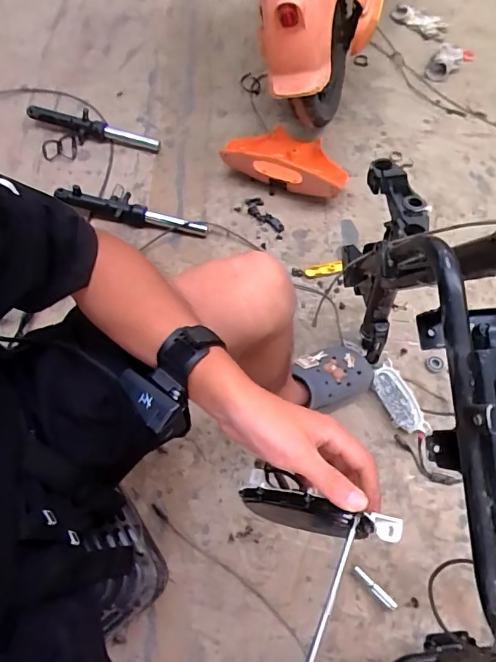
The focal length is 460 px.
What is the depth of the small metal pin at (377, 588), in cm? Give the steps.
Edge pixels: (352, 568), (396, 609)
Real size ≈ 9.6 cm
Size in pixels = sqrt((396 - 352)^2 + (609 - 568)^2) = 60 px
Distance = focal length * real size / size in pixels = 460 * 9.6 / 60 = 73.6 cm
